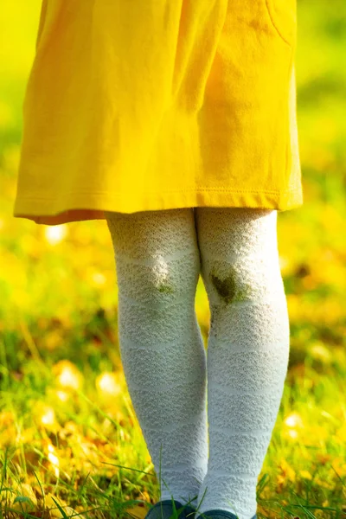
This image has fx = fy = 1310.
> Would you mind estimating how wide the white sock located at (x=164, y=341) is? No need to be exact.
0.1 meters
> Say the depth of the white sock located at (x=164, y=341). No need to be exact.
1.5 meters
